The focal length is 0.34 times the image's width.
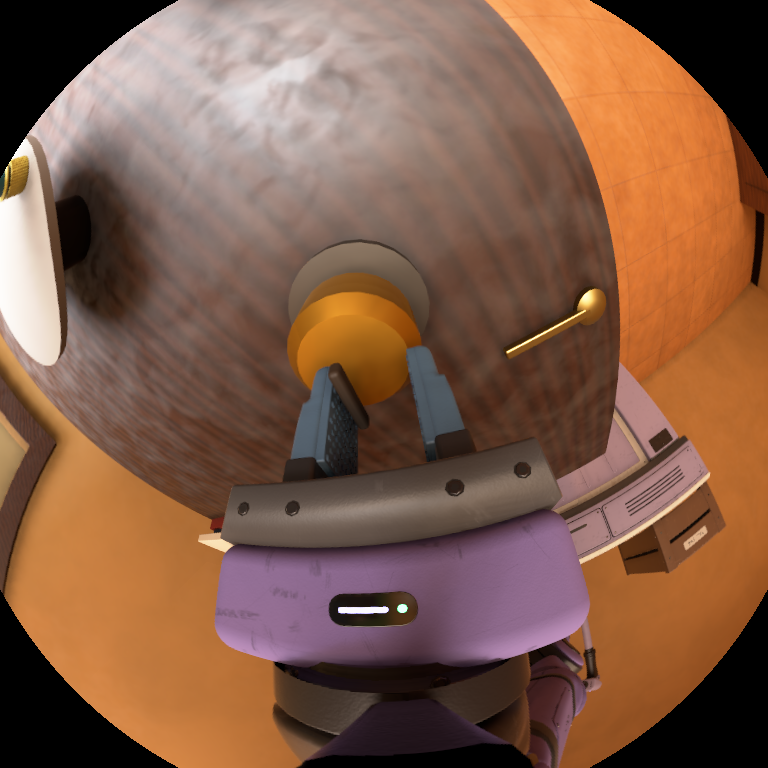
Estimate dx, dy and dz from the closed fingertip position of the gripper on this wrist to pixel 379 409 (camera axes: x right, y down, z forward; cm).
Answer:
(-0.2, 2.3, 11.2)

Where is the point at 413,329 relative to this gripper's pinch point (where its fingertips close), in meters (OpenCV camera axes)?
(0.016, -0.026, -0.013)

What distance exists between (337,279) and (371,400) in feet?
0.21

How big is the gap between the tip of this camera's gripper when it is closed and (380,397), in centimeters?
0.8

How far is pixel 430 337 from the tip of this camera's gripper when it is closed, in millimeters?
82

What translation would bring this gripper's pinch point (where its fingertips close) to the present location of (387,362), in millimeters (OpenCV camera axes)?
(4, -11, -9)

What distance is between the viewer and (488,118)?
90mm

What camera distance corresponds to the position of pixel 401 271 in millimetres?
149

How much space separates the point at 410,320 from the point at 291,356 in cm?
6.0

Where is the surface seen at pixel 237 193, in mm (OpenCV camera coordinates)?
(-92, -119, 116)

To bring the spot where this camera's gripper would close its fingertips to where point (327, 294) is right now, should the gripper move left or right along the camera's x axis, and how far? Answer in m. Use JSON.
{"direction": "left", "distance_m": 0.023}

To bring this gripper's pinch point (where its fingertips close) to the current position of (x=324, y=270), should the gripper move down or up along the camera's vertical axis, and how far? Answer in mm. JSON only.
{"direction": "up", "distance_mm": 70}

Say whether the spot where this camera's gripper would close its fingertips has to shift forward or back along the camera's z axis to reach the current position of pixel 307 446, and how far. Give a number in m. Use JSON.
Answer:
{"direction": "back", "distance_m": 0.045}

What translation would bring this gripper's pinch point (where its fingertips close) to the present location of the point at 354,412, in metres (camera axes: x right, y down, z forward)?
(-0.010, 0.011, -0.026)

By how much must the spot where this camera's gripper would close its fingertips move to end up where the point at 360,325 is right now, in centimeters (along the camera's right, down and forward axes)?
(-0.8, -2.6, -2.2)

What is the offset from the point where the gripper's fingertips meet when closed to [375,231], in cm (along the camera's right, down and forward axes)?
(-0.3, -9.4, 1.1)

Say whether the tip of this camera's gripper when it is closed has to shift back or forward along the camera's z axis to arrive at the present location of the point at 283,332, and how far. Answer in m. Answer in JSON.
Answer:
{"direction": "forward", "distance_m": 0.054}

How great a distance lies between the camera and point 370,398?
137 millimetres

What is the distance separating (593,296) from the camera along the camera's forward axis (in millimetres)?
159

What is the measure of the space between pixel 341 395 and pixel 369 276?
6.6 centimetres
